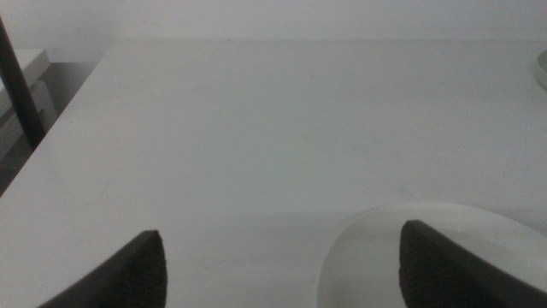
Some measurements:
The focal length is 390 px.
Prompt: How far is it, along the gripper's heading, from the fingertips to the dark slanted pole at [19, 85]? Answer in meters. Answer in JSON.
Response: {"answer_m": 0.275}

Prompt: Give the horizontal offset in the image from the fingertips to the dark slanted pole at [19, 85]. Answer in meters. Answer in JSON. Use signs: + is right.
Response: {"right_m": -0.250}

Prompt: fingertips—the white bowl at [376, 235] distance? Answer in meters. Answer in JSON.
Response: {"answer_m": 0.192}

